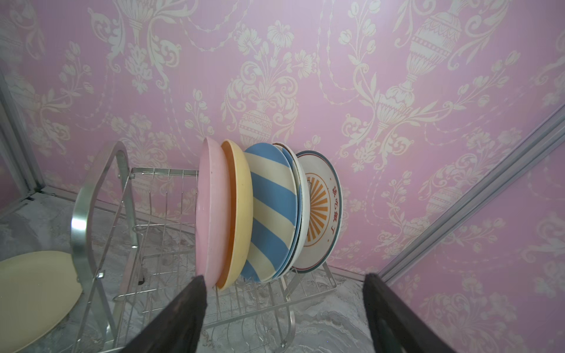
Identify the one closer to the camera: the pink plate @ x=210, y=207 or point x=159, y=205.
the pink plate @ x=210, y=207
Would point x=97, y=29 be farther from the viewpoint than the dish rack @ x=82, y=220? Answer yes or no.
yes
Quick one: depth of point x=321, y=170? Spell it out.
thirty-four centimetres
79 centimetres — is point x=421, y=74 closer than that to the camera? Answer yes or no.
yes
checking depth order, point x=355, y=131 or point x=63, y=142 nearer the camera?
point x=355, y=131
